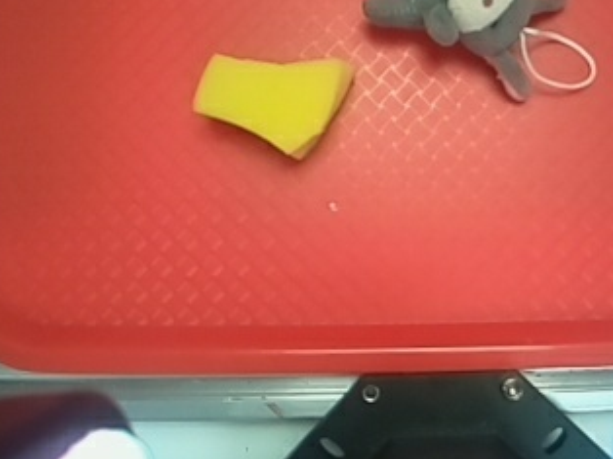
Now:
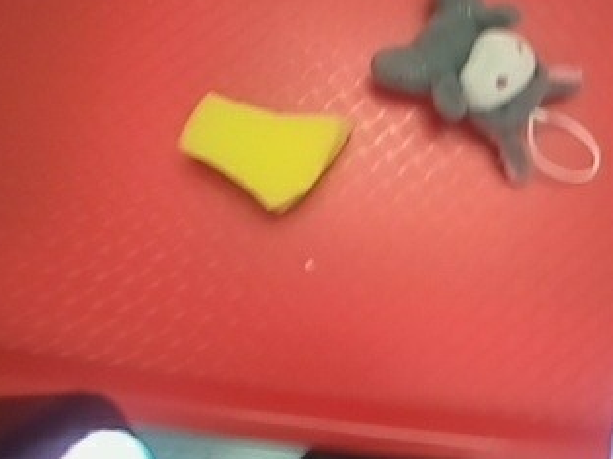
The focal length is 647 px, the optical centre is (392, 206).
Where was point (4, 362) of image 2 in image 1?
[62, 338]
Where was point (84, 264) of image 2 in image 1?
[123, 236]
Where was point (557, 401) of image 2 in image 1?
[587, 303]
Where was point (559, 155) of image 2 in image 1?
[555, 68]
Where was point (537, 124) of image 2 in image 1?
[530, 41]
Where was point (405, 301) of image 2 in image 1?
[428, 228]
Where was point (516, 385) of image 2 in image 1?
[546, 293]
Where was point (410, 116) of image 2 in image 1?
[408, 52]
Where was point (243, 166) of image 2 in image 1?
[257, 121]
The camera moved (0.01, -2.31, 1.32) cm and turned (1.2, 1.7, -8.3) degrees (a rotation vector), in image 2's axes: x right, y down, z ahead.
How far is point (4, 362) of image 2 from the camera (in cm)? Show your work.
Same point in image 1: (62, 338)
Lens distortion: too large to triangulate
Depth ≈ 26.3 cm
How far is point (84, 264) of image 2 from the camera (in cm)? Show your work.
Same point in image 1: (123, 236)
Lens distortion: small
Corrected for the turn = (123, 236) rotated by (-1.2, -1.7, 8.3) degrees = (98, 209)
Disparity in y = 209 − 264 = -55 px
Pixels from centre = 209 − 206 = 3 px
Depth = (focal length × move down − pixels from centre × move ahead) ÷ disparity = (647 × (-2.31) − 3 × 1.32) ÷ (-55) = (-1494.57 − 3.96) ÷ (-55) = -1498.53 ÷ (-55) = 27.2 cm
